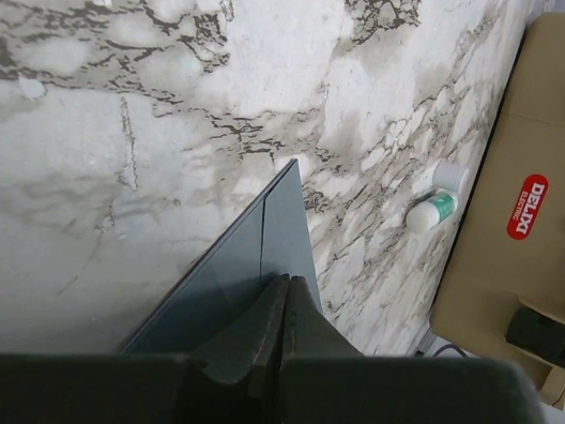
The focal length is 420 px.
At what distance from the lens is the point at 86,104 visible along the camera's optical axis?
72 millimetres

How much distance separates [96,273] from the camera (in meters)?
0.09

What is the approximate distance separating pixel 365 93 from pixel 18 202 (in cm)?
12.7

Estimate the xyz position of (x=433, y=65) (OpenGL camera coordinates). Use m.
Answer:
(0.080, 0.077, -0.221)

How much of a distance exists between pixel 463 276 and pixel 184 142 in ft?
1.68

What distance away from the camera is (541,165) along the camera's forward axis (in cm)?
45.1

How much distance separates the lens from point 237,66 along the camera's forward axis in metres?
0.10

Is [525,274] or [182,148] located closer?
[182,148]

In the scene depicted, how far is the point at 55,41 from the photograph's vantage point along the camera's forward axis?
6.5 cm

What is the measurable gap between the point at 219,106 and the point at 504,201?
47.5 centimetres

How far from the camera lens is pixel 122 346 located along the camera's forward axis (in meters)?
0.10

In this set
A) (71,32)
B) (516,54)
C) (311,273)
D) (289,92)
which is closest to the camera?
(71,32)

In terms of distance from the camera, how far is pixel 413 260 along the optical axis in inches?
13.76

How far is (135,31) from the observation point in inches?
2.96

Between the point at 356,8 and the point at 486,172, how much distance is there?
422mm

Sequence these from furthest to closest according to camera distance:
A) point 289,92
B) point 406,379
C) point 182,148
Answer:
1. point 289,92
2. point 182,148
3. point 406,379

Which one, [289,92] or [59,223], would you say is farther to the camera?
[289,92]

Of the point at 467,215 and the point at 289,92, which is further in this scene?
the point at 467,215

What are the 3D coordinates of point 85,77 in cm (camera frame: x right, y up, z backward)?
(-3.2, 2.2, -7.1)

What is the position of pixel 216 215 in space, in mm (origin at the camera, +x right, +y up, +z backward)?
(-17, -1, -110)

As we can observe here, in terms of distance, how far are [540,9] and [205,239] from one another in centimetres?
56.1

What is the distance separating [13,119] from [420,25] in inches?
6.76

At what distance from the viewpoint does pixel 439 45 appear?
0.22m
